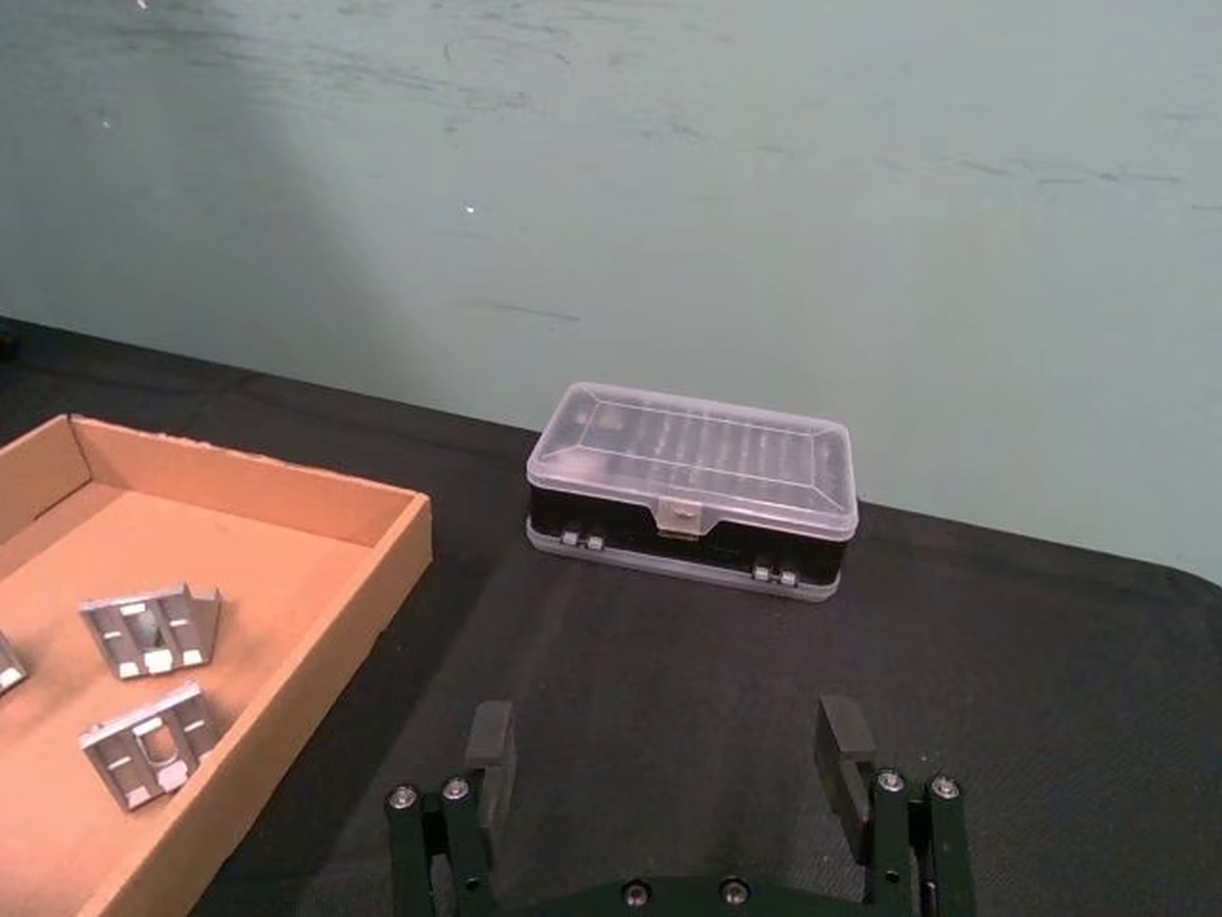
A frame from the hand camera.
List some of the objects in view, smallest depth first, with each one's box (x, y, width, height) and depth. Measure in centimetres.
1. silver metal bracket: [80, 682, 138, 128]; 24.6 cm
2. silver metal bracket: [80, 583, 141, 95]; 28.5 cm
3. clear plastic storage box: [527, 382, 330, 218]; 34.7 cm
4. orange open box: [0, 416, 432, 501]; 35.3 cm

